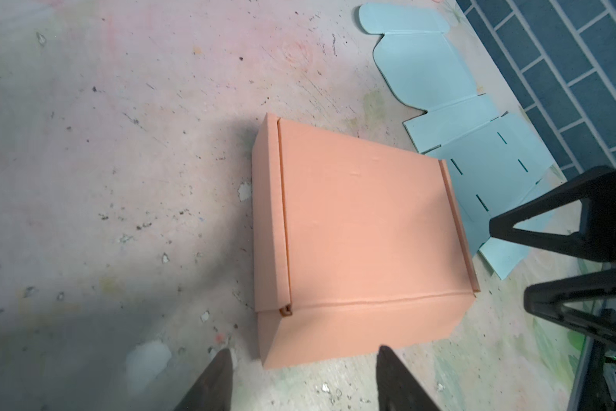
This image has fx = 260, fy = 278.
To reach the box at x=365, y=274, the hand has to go right.
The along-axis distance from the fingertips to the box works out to 2.0 in.
